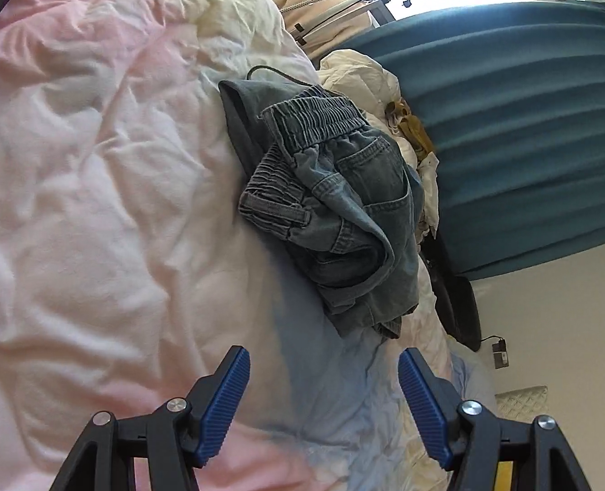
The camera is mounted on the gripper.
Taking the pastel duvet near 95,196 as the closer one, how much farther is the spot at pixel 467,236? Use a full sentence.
Depth-wise, the spot at pixel 467,236 exceeds the pastel duvet near 95,196 by 1.468 metres.
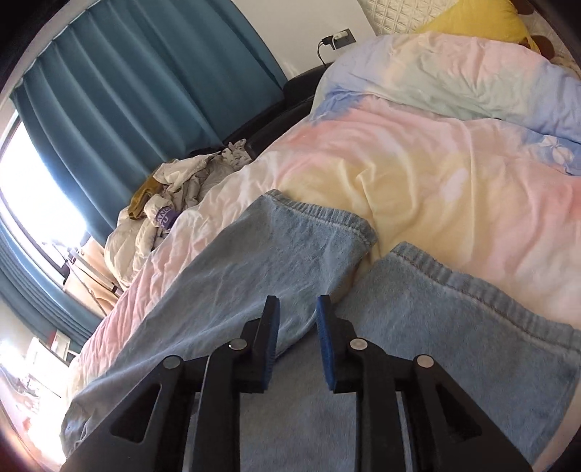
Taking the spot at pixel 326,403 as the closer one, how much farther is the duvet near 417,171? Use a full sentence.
Depth-wise, the duvet near 417,171 exceeds the spot at pixel 326,403 by 0.097 metres.
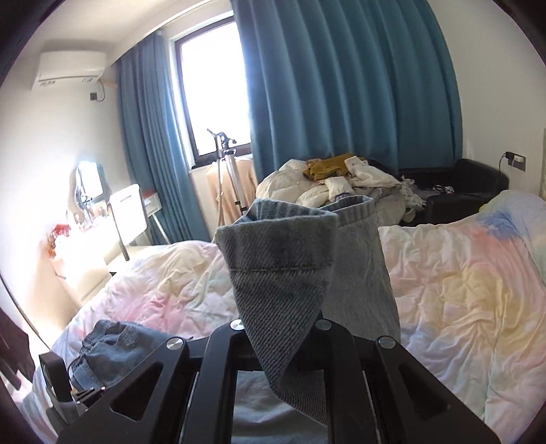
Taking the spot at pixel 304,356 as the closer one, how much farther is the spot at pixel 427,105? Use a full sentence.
Depth-wise, the spot at pixel 427,105 exceeds the spot at pixel 304,356 by 1.008 metres.
